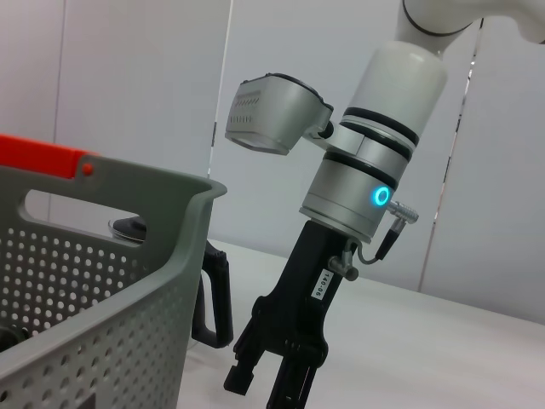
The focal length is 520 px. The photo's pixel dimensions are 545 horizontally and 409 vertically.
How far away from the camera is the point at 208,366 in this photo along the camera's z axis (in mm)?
501

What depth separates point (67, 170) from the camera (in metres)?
0.406

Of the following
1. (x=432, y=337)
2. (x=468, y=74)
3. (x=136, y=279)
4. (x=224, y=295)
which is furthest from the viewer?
(x=468, y=74)

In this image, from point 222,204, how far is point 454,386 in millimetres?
528

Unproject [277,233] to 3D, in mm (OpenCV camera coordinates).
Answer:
(18, 47, 934)

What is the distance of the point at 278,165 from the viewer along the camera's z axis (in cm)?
90.9

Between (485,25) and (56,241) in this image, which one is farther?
(485,25)

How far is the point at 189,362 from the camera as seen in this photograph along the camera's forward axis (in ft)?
1.655

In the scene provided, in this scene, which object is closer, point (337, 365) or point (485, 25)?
point (337, 365)

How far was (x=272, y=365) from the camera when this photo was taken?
0.527 meters

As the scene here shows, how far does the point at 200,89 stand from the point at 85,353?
68.3 centimetres

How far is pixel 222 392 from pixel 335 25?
0.611 meters

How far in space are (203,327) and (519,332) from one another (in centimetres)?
48.8

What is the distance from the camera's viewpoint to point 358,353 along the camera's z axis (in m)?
0.589

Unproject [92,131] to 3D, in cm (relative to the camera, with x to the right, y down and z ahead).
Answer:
(-20.3, -8.9, 60.6)

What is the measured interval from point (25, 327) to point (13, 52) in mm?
246

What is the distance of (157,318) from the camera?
0.287 meters

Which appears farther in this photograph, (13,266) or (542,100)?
(542,100)

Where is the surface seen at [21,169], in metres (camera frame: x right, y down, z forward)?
(-0.194, -0.030, 0.413)

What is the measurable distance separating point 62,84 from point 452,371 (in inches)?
20.65

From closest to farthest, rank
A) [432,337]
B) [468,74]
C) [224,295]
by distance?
1. [224,295]
2. [432,337]
3. [468,74]

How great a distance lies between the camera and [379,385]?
0.523 m

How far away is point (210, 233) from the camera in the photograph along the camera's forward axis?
0.970 m
